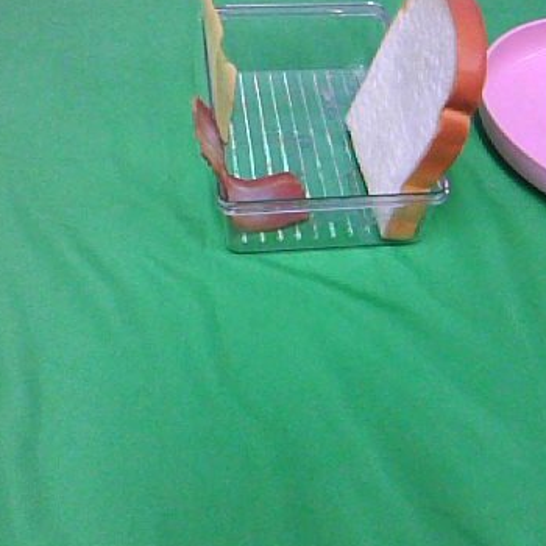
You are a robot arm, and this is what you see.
### Answer false or true: in the wrist camera view, the gripper is to the right of the slice at [418, 97].
false

### If the next step is backing off from the slice at [418, 97], which way, right or left in the camera image, should the gripper head?
left

